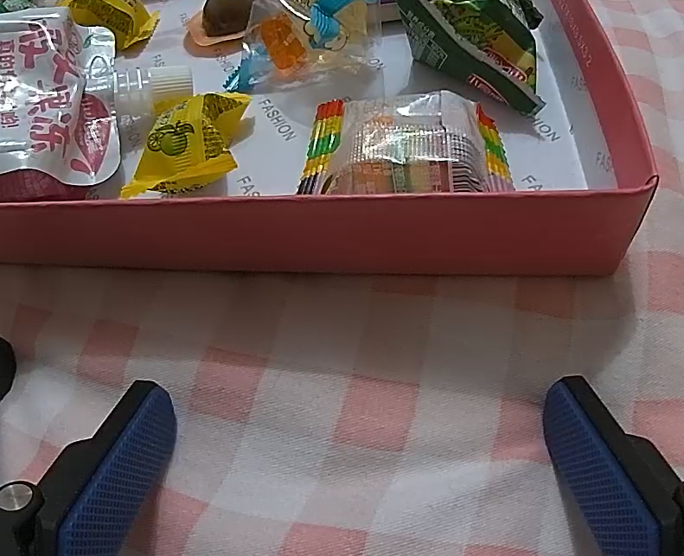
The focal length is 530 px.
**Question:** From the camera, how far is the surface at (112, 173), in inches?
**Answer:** 5.8 inches

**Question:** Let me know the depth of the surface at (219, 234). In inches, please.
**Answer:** 4.4 inches

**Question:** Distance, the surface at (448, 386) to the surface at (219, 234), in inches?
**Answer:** 2.3 inches

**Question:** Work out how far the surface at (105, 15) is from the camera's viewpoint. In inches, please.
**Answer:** 7.3 inches

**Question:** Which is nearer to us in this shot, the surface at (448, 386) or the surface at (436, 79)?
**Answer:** the surface at (448, 386)

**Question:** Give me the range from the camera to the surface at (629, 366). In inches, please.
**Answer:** 4.1 inches

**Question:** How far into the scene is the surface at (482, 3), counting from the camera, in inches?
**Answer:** 5.3 inches

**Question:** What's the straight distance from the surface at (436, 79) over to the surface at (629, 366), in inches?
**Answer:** 4.2 inches

